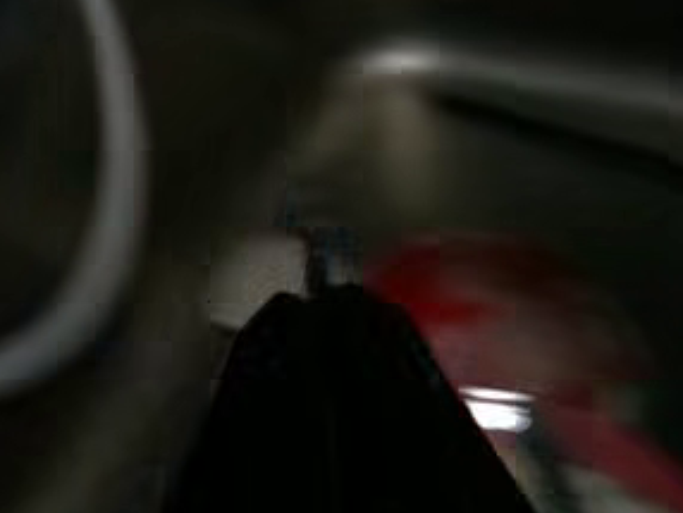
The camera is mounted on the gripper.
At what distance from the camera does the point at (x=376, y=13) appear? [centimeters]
56.3 cm.

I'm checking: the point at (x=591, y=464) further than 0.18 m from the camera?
Yes.

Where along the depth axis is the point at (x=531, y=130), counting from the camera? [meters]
0.557 m.

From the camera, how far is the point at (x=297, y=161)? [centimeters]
53.9 cm.

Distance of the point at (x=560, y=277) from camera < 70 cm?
Yes.

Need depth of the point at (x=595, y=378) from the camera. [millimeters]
425 mm.

